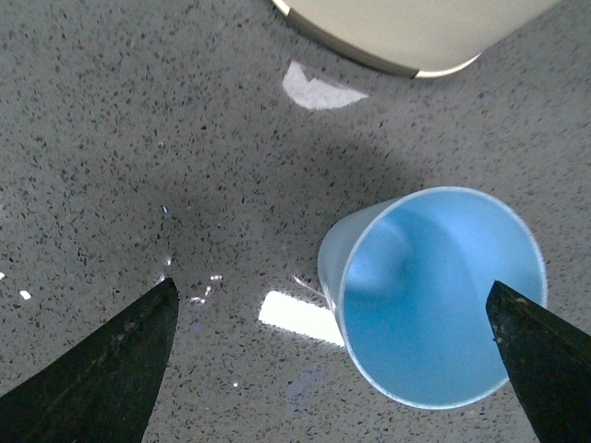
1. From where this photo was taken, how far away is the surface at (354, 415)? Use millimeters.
211
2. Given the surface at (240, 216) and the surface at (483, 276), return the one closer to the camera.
surface at (483, 276)
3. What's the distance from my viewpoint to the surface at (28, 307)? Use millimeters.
178
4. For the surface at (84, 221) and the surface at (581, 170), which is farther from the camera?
surface at (581, 170)
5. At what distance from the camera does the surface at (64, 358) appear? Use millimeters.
70
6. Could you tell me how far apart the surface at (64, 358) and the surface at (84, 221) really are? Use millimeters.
130
